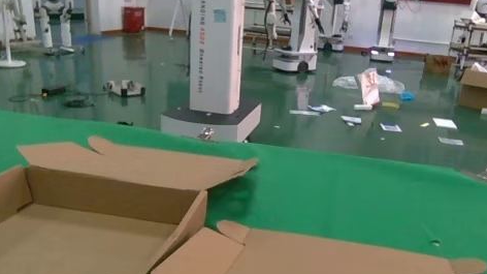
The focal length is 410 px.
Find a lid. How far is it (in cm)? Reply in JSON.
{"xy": [137, 164], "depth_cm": 62.3}
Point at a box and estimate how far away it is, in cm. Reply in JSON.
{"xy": [59, 239], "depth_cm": 46.0}
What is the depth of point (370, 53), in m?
6.634
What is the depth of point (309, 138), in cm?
318.5
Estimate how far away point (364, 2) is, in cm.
656.1
